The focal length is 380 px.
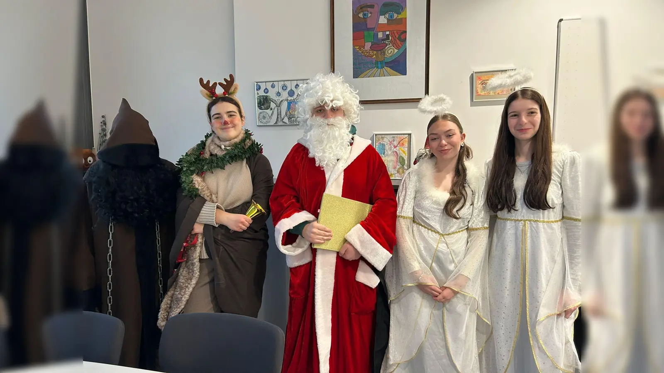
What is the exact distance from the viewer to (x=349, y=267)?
1946 millimetres

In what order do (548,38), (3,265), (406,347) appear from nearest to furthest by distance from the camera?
1. (3,265)
2. (406,347)
3. (548,38)

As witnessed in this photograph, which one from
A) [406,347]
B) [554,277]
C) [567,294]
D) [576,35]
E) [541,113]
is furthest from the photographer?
[406,347]

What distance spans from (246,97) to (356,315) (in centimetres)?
185

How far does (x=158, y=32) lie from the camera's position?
3127 millimetres

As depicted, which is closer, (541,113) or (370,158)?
(541,113)

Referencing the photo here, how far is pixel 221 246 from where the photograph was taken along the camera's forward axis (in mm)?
2031

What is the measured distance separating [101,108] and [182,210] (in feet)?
6.34

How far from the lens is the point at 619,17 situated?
0.25 meters

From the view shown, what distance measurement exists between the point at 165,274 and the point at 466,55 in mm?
2336

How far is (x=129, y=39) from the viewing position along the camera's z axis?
320 cm

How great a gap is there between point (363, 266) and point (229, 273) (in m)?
0.71

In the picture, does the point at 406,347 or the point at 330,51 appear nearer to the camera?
the point at 406,347

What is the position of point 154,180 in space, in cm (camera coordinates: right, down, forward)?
(-94, -3, 201)

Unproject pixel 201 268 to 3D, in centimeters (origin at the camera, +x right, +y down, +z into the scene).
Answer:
(-71, 45, 208)

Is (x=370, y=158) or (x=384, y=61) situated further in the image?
(x=384, y=61)

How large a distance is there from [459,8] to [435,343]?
6.87 feet

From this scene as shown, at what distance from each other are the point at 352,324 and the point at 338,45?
189 centimetres

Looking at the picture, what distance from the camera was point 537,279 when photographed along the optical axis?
165 centimetres

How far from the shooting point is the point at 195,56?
308cm

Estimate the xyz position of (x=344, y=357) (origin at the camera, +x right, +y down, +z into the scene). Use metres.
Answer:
(0.06, 0.85, 1.90)

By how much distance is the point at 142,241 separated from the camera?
6.75 feet

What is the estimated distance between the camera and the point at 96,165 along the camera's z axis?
1.97 m
